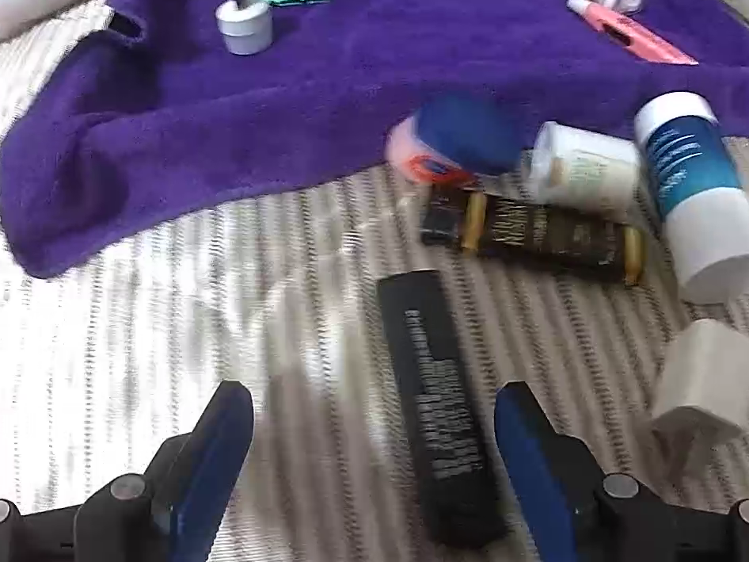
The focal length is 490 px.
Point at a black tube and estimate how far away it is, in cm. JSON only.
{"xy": [442, 406], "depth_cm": 12.6}
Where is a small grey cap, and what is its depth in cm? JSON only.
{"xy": [244, 27], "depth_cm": 19.1}
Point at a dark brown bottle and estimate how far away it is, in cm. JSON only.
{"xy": [541, 235], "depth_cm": 14.8}
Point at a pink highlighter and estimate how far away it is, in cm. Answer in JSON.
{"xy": [632, 31], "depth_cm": 20.4}
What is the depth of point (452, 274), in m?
0.153
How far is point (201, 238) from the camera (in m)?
0.162
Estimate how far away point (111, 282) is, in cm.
15.4
